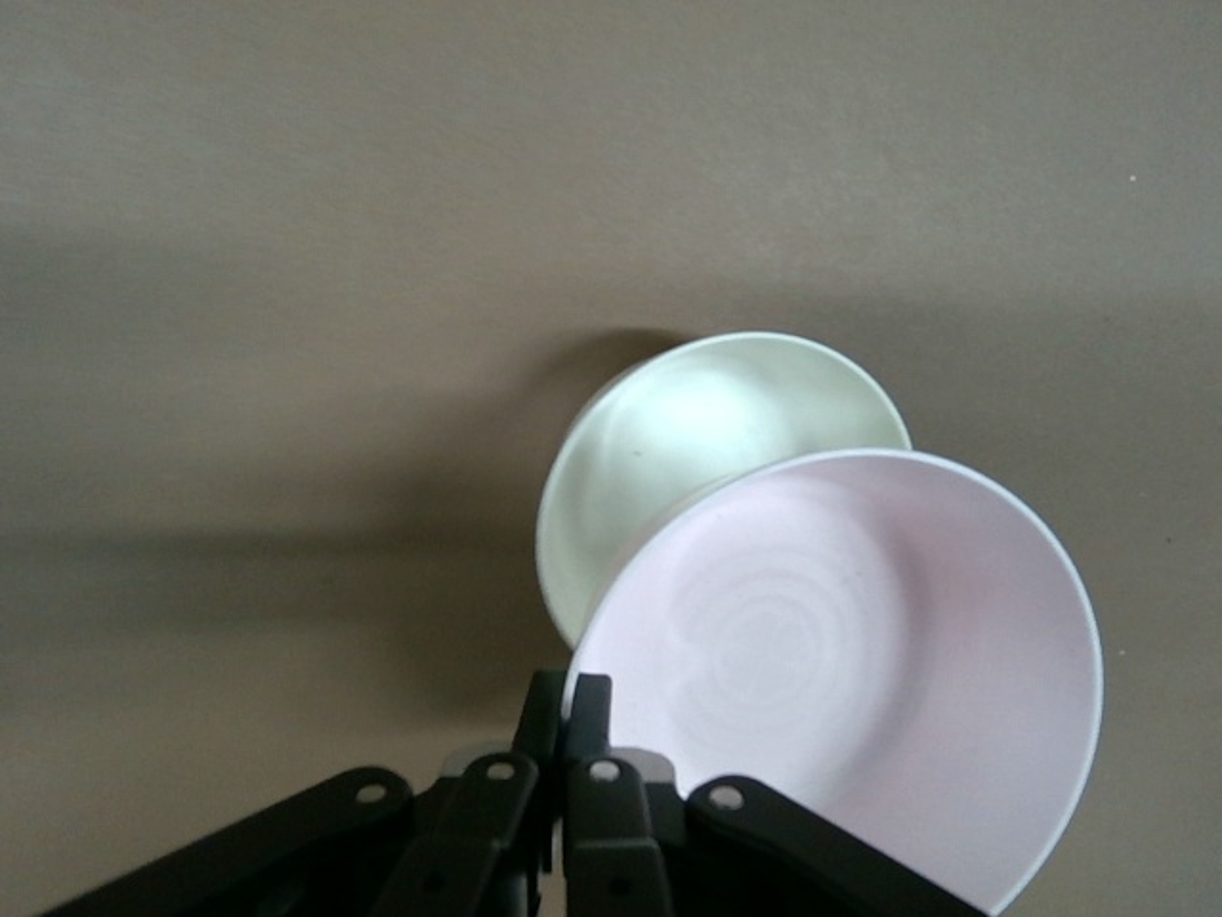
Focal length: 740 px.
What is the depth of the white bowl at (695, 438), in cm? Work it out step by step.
Physical span ≈ 11.4 cm
Edges: (535, 547), (850, 362)
Span in the image = √((850 − 535)² + (547 − 362)²) = 365 px
Distance from the camera = focal length × physical span / span in the image = 740 × 11.4 / 365 = 23.1 cm
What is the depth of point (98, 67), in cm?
18.8
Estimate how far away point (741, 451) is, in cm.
24.4
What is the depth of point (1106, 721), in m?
0.334
